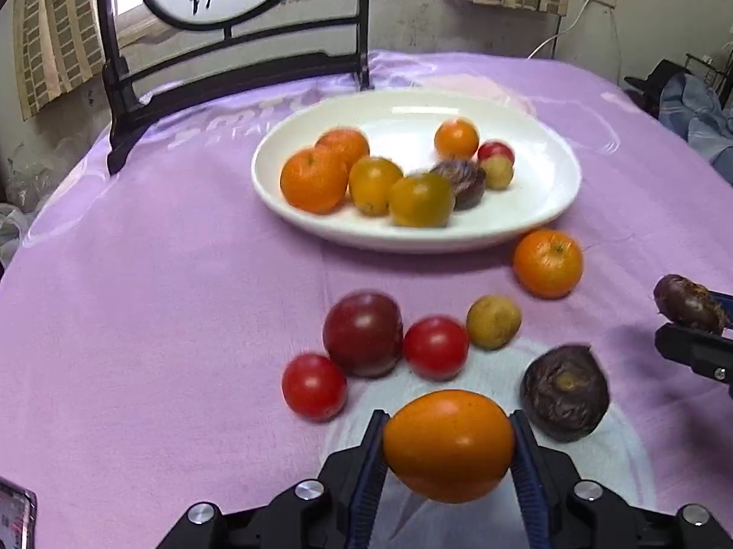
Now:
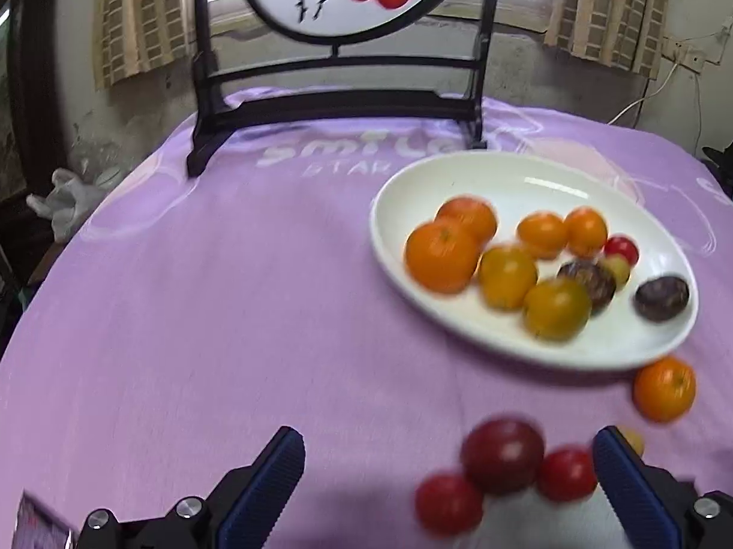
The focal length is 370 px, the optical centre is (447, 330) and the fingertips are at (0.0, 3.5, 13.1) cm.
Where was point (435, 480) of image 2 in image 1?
[295, 362]
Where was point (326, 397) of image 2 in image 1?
[218, 319]
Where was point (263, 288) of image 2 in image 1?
[170, 243]
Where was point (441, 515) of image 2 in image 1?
[300, 392]
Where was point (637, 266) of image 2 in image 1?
[516, 163]
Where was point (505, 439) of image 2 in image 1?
[357, 310]
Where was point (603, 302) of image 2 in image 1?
[471, 192]
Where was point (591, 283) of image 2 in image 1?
[457, 176]
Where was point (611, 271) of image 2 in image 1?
[482, 165]
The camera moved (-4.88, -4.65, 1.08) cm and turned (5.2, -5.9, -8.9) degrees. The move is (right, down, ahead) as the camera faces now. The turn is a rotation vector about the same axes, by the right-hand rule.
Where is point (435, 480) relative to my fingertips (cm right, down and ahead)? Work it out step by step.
Match in image 1: (295, 362)
Lens distortion: too large to triangulate
Depth ≈ 15.0 cm
Right of the camera ≈ -0.5 cm
Down from the camera ≈ 6.5 cm
From the fingertips = (right, down, depth) − fingertips = (-0.5, 6.5, 15.0) − (0.0, 3.5, 13.1) = (-0.5, 3.0, 1.9) cm
Between the fingers? no
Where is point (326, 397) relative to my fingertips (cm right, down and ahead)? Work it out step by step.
Match in image 1: (218, 319)
Lens distortion: too large to triangulate
Depth ≈ 19.1 cm
Right of the camera ≈ -6.6 cm
Down from the camera ≈ 3.6 cm
From the fingertips = (right, down, depth) − fingertips = (-6.6, 3.6, 19.1) − (0.0, 3.5, 13.1) = (-6.6, 0.1, 6.0) cm
Between the fingers? no
